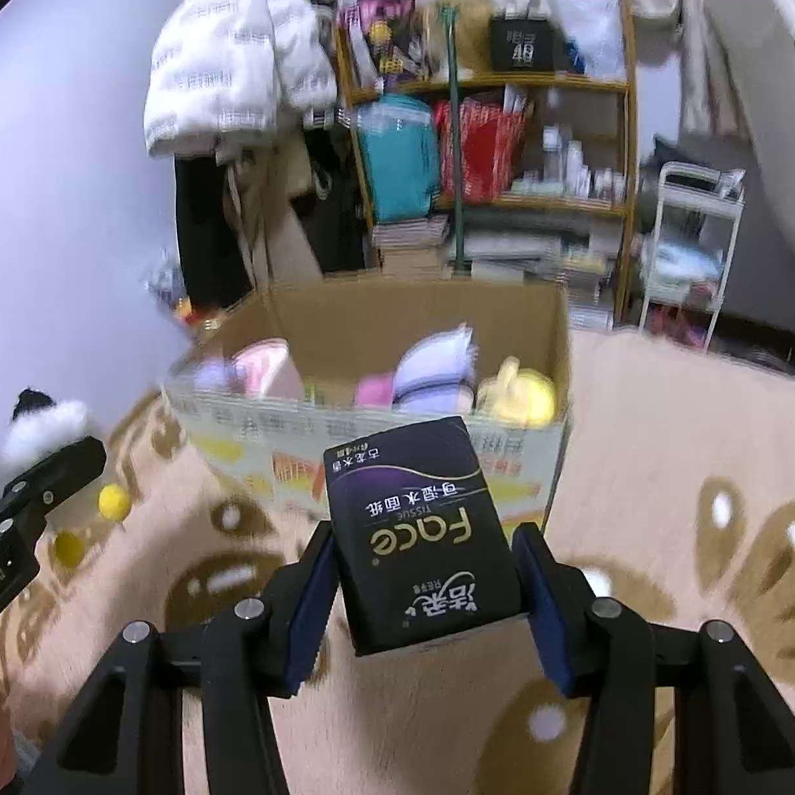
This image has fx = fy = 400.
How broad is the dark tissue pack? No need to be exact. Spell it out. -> Four centimetres
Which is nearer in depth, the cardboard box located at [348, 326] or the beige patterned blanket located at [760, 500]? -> The beige patterned blanket
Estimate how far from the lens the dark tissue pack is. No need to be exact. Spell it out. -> Ten centimetres
